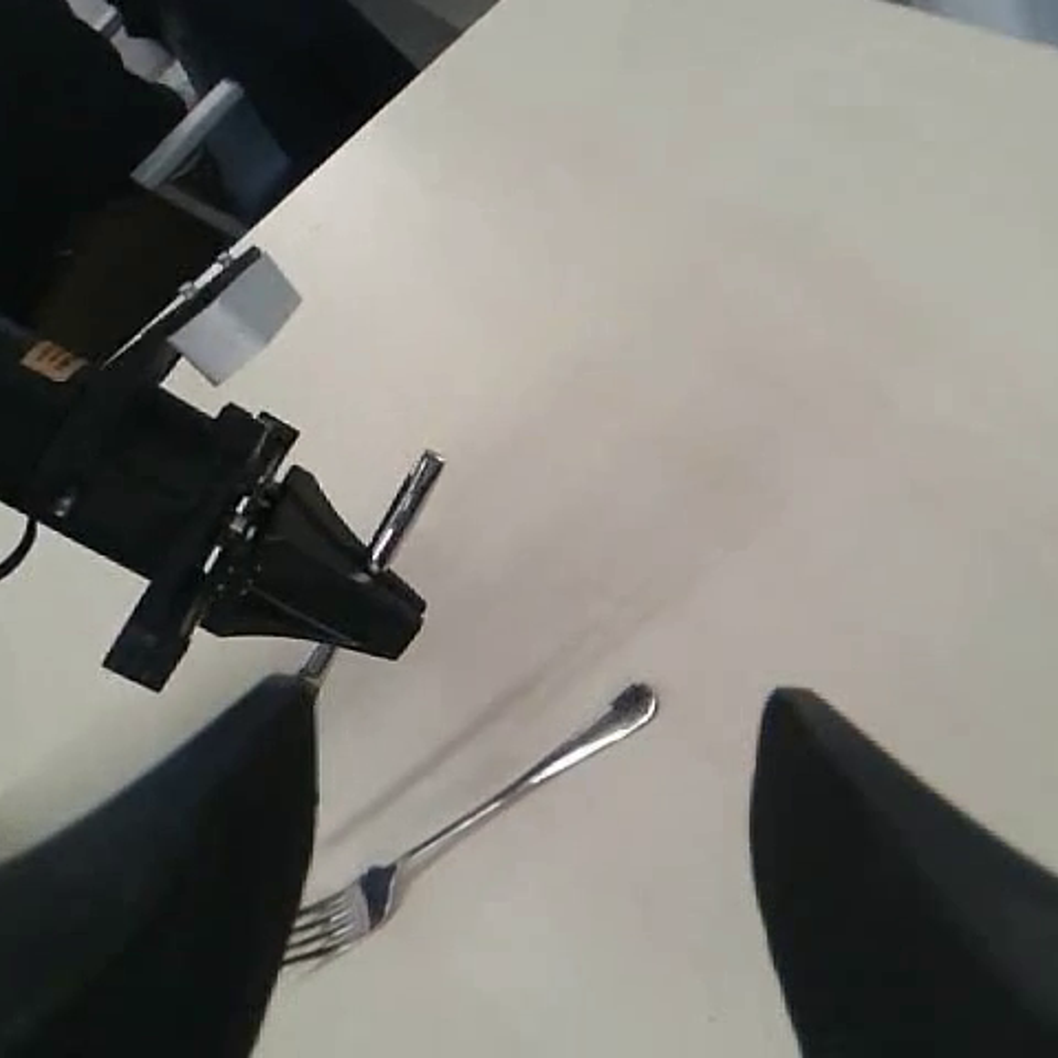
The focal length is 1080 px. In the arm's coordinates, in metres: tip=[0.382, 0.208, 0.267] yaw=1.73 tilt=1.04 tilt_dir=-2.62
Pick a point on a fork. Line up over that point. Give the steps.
Fork: at (492, 805)
Going straight down, the gripper lands at: (982, 1052)
Error right in the picture ≈ -0.175 m
Error up in the picture ≈ 0.099 m
Picture right, in the arm's axes = (cos(yaw), sin(yaw)) = (cos(1.73), sin(1.73)) = (-0.159, 0.987)
Picture up, in the arm's axes = (-sin(yaw), cos(yaw)) = (-0.987, -0.159)
Move = error right × picture right + error up × picture up = -0.175 × (-0.159, 0.987) + 0.099 × (-0.987, -0.159) = (-0.070, -0.188) m
Target = tip + move = (0.382, 0.208) + (-0.070, -0.188) = (0.312, 0.020) m
Length of the move = √((-0.070)² + (-0.188)²) = 0.201 m
Lined up already (within 0.02 m)? 0.201 ≥ 0.02, so no
